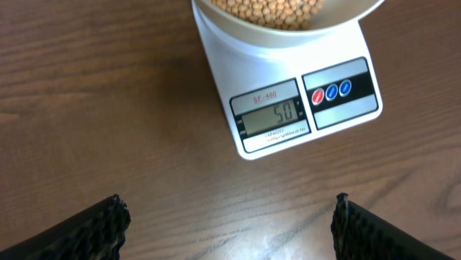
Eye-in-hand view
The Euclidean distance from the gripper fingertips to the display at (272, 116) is 5.5 in.
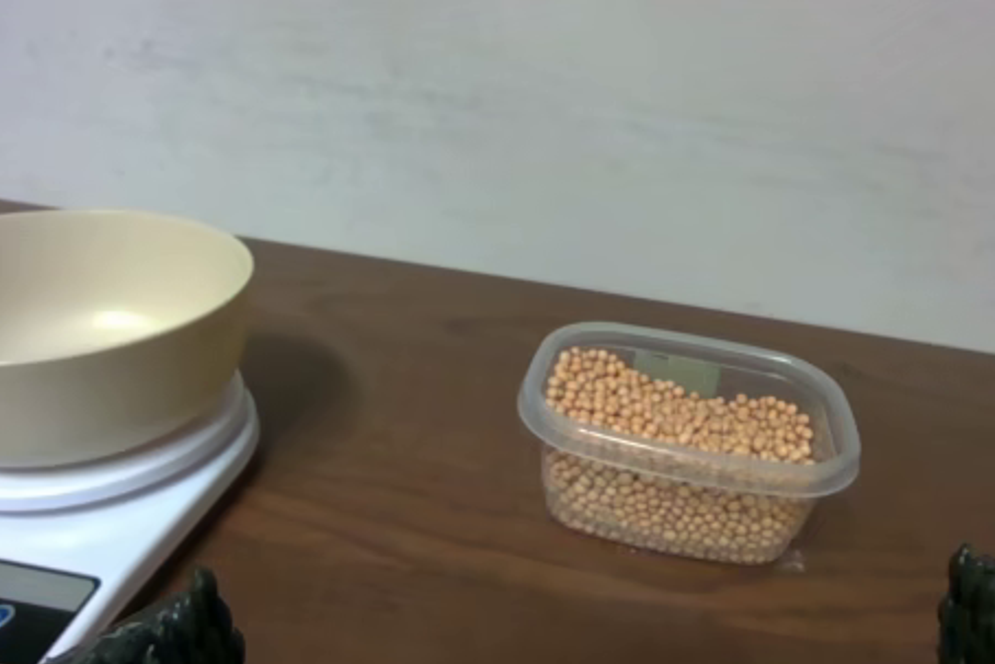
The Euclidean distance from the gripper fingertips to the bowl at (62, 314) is 15.4 in.
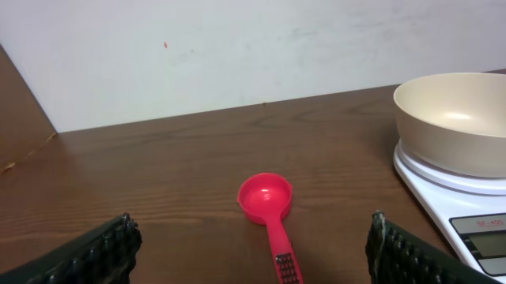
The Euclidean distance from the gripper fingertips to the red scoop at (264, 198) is 9.2 in.
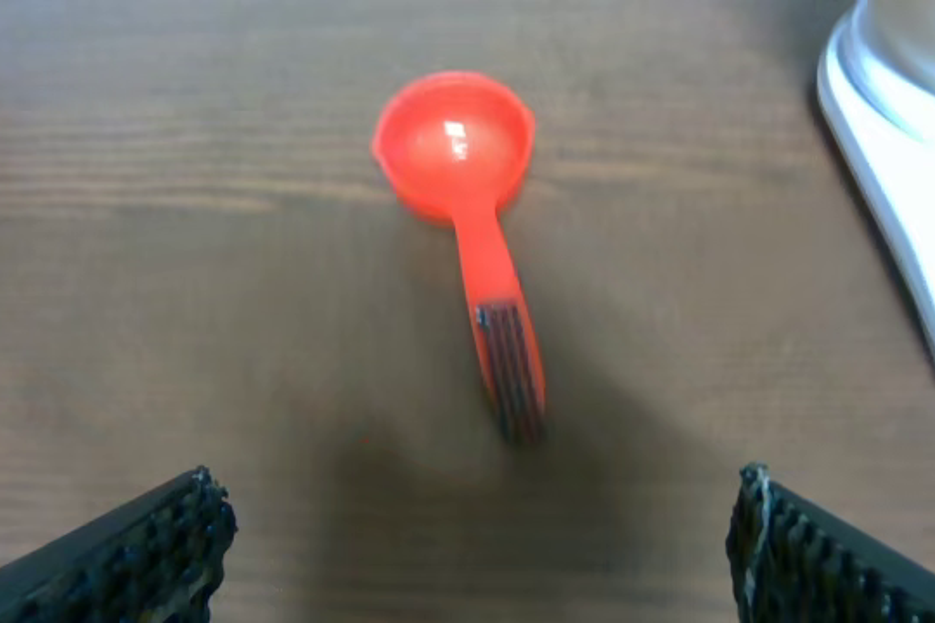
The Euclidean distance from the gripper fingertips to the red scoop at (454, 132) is 7.7 in.
